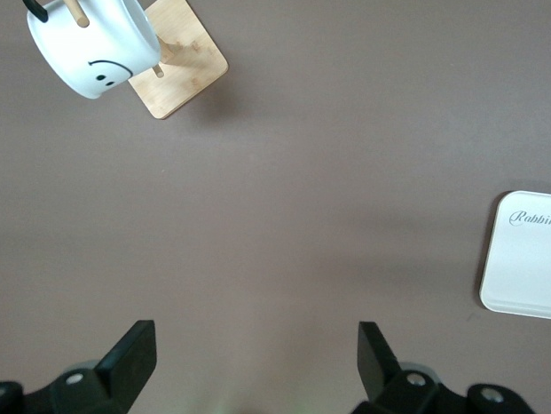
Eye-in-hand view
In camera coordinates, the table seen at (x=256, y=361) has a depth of 66.1 cm.
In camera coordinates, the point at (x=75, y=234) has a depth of 65.1 cm.
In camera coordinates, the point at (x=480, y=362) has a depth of 63.3 cm.
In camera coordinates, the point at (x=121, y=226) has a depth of 64.4 cm.
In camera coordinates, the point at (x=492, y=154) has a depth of 58.7 cm.
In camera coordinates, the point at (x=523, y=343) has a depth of 62.4 cm.
